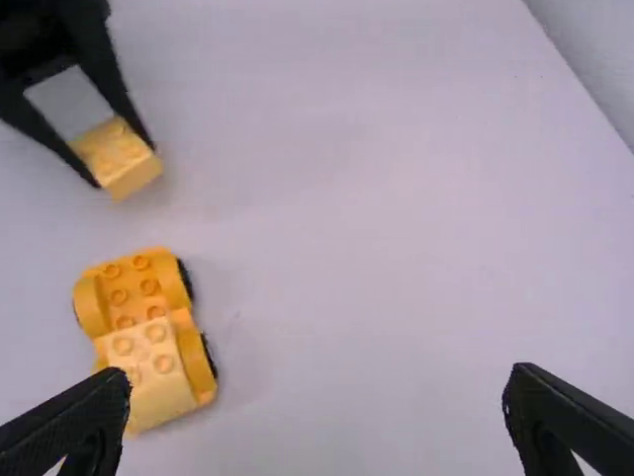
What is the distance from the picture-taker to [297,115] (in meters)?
0.32

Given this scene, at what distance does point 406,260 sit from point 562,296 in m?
0.12

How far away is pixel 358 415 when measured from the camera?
231 mm

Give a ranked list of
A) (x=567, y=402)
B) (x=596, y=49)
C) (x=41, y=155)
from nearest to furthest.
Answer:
(x=567, y=402)
(x=41, y=155)
(x=596, y=49)

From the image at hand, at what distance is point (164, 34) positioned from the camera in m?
0.34

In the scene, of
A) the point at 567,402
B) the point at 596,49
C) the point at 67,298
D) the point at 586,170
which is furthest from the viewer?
the point at 596,49

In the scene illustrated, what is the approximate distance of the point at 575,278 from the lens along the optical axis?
11.51 inches

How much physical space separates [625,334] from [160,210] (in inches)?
13.29

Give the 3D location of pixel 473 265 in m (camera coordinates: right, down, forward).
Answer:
(0.113, 0.020, 0.284)

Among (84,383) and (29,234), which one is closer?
(84,383)

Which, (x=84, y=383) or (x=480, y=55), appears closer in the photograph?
(x=84, y=383)

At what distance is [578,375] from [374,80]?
0.28 m

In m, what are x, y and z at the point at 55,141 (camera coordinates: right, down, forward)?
(-0.134, -0.050, 0.202)

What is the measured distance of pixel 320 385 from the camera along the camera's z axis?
23.5 cm

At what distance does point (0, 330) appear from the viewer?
0.22 meters

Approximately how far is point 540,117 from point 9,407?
0.45 meters

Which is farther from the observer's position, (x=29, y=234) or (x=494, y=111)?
(x=494, y=111)

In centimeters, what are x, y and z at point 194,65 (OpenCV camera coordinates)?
(-10.1, -14.2, 32.7)

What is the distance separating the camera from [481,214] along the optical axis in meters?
0.30

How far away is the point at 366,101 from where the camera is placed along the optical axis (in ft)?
1.10

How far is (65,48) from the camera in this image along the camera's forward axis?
0.23m

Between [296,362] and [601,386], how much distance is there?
204 mm

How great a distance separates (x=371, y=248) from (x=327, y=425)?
0.387 feet
